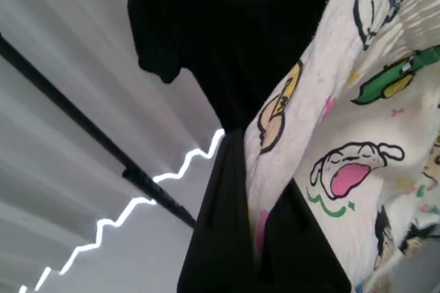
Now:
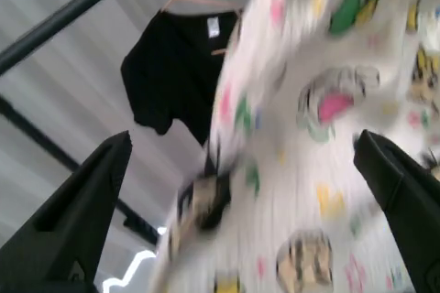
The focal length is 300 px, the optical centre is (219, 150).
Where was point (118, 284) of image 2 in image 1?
[112, 224]
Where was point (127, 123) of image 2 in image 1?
[130, 65]
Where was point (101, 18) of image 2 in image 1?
out of view
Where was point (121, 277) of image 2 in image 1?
[115, 218]
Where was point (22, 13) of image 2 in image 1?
out of view
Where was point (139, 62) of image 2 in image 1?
out of view
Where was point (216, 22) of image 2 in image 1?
out of view
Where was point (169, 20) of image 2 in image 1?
out of view
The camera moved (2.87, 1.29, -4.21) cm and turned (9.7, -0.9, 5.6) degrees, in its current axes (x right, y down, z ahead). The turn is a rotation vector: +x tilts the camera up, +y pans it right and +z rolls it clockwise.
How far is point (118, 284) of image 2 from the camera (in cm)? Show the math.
Match in image 1: (112, 224)
Lens distortion: small
Corrected for the turn = (112, 224) rotated by (-9.7, 0.9, -5.6) degrees = (122, 291)
Parallax in y = 291 - 284 = 7 px, too small to triangulate
Depth ≈ 149.7 cm
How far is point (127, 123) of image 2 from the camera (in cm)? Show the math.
Match in image 1: (130, 65)
Lens distortion: small
Corrected for the turn = (130, 65) rotated by (-9.7, 0.9, -5.6) degrees = (133, 126)
Parallax in x = 133 - 127 = 6 px, too small to triangulate
Depth ≈ 101.9 cm
